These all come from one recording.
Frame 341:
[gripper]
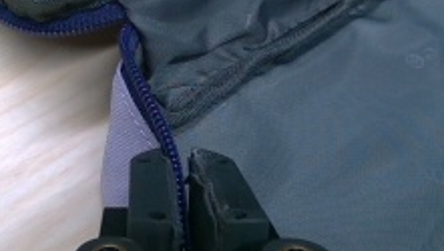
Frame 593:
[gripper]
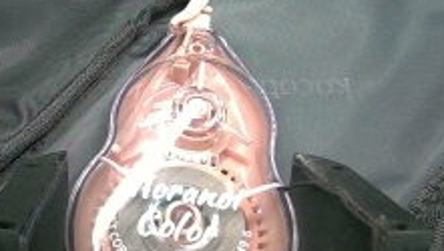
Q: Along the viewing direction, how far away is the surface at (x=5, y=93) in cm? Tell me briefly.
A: Estimated at 11.0 cm.
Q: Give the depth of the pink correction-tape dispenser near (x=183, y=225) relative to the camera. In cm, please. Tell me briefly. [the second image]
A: Around 8.5 cm.
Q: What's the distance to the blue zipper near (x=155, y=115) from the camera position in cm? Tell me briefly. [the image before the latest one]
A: Maybe 10.2 cm.
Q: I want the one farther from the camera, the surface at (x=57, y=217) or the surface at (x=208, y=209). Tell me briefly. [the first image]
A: The surface at (x=57, y=217) is the farther one.
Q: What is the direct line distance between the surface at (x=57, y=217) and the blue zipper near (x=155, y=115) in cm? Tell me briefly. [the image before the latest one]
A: About 5.0 cm, straight-line.
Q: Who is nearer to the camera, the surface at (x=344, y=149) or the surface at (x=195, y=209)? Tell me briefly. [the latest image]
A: The nearer one is the surface at (x=195, y=209).
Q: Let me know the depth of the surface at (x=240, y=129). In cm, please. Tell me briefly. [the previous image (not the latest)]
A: Approximately 13.1 cm.
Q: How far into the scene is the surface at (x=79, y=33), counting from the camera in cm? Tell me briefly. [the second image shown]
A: Somewhere near 12.3 cm.
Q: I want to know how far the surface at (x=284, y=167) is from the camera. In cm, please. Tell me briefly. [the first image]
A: Roughly 12.9 cm from the viewpoint.
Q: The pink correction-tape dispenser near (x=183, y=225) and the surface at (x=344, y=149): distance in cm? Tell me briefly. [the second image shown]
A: About 5.6 cm.
